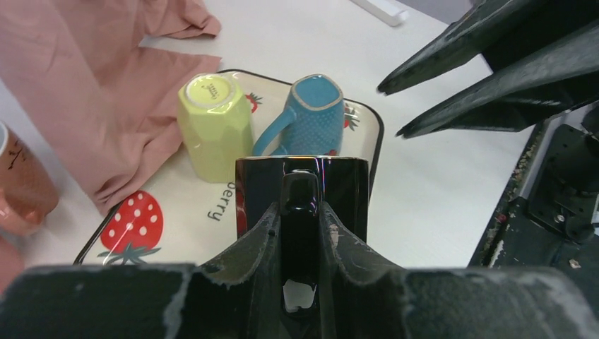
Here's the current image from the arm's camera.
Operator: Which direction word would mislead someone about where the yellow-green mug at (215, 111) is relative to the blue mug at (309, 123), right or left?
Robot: Right.
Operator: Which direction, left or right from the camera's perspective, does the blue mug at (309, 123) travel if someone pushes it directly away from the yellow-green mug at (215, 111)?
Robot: Right.
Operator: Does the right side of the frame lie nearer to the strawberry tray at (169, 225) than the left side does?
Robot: No.
